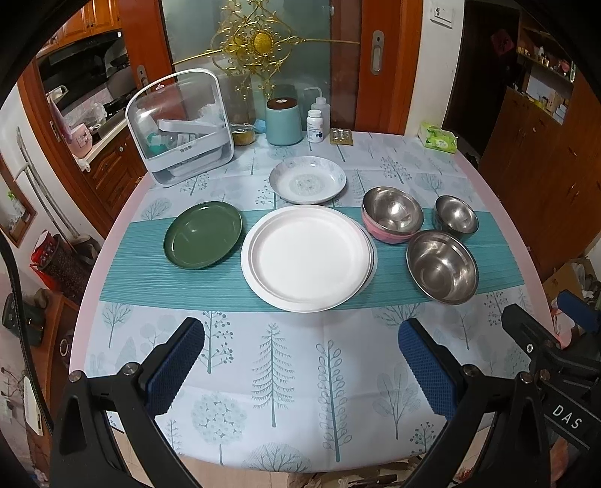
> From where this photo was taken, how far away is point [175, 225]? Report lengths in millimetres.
roughly 458 mm
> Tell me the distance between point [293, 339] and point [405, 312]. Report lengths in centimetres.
roughly 18.8 cm
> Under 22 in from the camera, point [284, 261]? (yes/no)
yes
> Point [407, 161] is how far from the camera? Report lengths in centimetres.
roughly 59.7 cm
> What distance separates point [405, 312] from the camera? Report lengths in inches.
roughly 13.8 in
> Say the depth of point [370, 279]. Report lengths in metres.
roughly 0.390 m
